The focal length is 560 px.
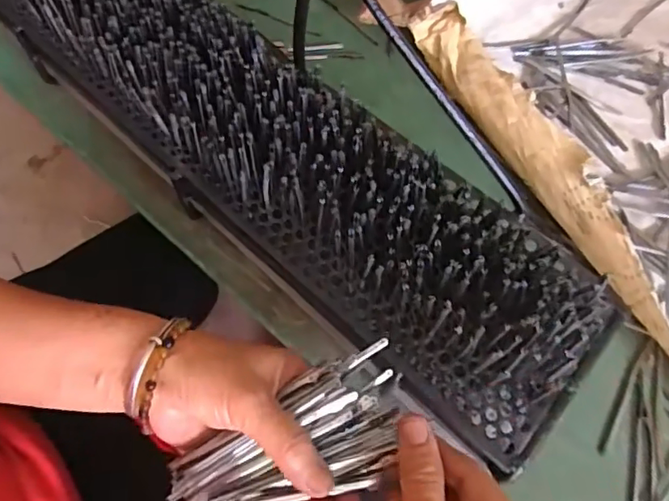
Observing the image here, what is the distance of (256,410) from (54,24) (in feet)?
1.22

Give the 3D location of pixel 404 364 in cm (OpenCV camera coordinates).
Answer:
(4.5, 7.2, 39.2)

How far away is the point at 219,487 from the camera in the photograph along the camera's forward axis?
31.0 cm

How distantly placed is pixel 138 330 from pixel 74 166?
0.97 meters

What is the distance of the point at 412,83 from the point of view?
1.915ft

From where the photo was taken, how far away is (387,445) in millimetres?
320

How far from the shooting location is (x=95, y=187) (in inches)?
45.30

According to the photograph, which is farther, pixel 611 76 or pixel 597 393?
pixel 611 76

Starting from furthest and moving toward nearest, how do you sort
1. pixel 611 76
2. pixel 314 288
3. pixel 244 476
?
pixel 611 76, pixel 314 288, pixel 244 476

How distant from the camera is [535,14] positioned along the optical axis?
1.982 ft

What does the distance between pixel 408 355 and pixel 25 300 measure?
24.3 cm

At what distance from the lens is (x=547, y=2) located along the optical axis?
0.61m

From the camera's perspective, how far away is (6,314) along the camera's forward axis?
31.4 cm

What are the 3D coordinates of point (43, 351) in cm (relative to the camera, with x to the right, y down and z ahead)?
(-16.3, 5.4, 31.2)

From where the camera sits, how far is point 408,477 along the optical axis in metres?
0.30

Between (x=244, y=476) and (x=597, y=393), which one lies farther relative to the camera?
(x=597, y=393)

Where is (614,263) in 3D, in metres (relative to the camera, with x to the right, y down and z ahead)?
(0.216, 0.006, 0.461)

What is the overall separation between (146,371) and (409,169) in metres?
0.21

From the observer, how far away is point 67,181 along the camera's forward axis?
1159 mm

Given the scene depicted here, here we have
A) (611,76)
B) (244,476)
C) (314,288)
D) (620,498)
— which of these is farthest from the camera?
(611,76)

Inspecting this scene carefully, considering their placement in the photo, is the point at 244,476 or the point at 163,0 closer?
the point at 244,476

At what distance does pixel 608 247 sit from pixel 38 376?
0.41 metres

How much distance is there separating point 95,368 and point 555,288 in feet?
0.92
